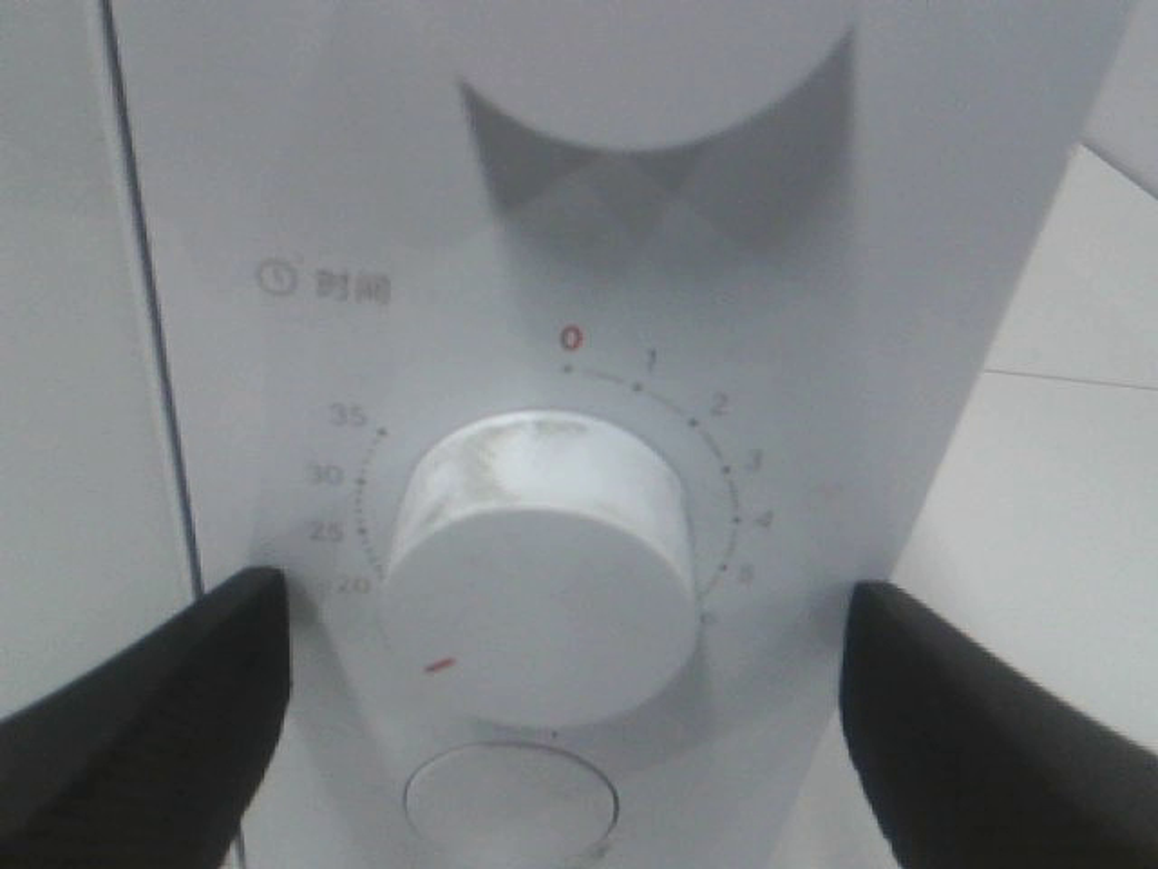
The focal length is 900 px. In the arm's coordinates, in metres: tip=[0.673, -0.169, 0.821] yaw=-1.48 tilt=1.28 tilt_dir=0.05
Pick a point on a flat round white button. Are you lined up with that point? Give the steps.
Flat round white button: pixel (509, 797)
Going straight down, the gripper lands at: (581, 637)
Offset right in the image ≈ -0.005 m
Offset up in the image ≈ 0.000 m
Image right, in the arm's axes = (cos(yaw), sin(yaw)) = (cos(-1.48), sin(-1.48)) = (0.091, -0.996)
Image up, in the arm's axes = (-sin(yaw), cos(yaw)) = (0.996, 0.091)
Move = offset right × image right + offset up × image up = -0.005 × (0.091, -0.996) + 0.000 × (0.996, 0.091) = (0.000, 0.005) m
Goal = tip + move = (0.673, -0.169) + (0.000, 0.005) = (0.673, -0.164) m
Distance to move = √(0.000² + 0.005²) = 0.005 m
Lined up (within 0.02 m)? 0.005 < 0.02, so yes
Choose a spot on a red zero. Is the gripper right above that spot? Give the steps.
Red zero: pixel (570, 337)
Going straight down, the gripper lands at: (581, 637)
Offset right in the image ≈ -0.006 m
Offset up in the image ≈ 0.007 m
Image right, in the arm's axes = (cos(yaw), sin(yaw)) = (cos(-1.48), sin(-1.48)) = (0.091, -0.996)
Image up, in the arm's axes = (-sin(yaw), cos(yaw)) = (0.996, 0.091)
Move = offset right × image right + offset up × image up = -0.006 × (0.091, -0.996) + 0.007 × (0.996, 0.091) = (0.006, 0.007) m
Goal = tip + move = (0.673, -0.169) + (0.006, 0.007) = (0.679, -0.162) m
Distance to move = √(0.006² + 0.007²) = 0.009 m
Lined up (within 0.02 m)? 0.009 < 0.02, so yes
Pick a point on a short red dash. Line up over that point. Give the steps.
Short red dash: pixel (435, 665)
Going straight down, the gripper lands at: (581, 637)
Offset right in the image ≈ -0.018 m
Offset up in the image ≈ -0.011 m
Image right, in the arm's axes = (cos(yaw), sin(yaw)) = (cos(-1.48), sin(-1.48)) = (0.091, -0.996)
Image up, in the arm's axes = (-sin(yaw), cos(yaw)) = (0.996, 0.091)
Move = offset right × image right + offset up × image up = -0.018 × (0.091, -0.996) + (-0.011) × (0.996, 0.091) = (-0.013, 0.017) m
Goal = tip + move = (0.673, -0.169) + (-0.013, 0.017) = (0.660, -0.152) m
Distance to move = √((-0.013)² + 0.017²) = 0.021 m
Lined up before the move (within 0.02 m)? 0.021 ≥ 0.02, so no
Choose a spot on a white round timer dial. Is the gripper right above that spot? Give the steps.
White round timer dial: pixel (540, 582)
Going straight down, the gripper lands at: (581, 637)
Offset right in the image ≈ -0.008 m
Offset up in the image ≈ -0.010 m, after correcting for the viewing angle (in raw pixels, the point is above the landing spot)
Image right, in the arm's axes = (cos(yaw), sin(yaw)) = (cos(-1.48), sin(-1.48)) = (0.091, -0.996)
Image up, in the arm's axes = (-sin(yaw), cos(yaw)) = (0.996, 0.091)
Move = offset right × image right + offset up × image up = -0.008 × (0.091, -0.996) + (-0.010) × (0.996, 0.091) = (-0.011, 0.007) m
Goal = tip + move = (0.673, -0.169) + (-0.011, 0.007) = (0.662, -0.162) m
Distance to move = √((-0.011)² + 0.007²) = 0.013 m
Lined up (within 0.02 m)? 0.013 < 0.02, so yes
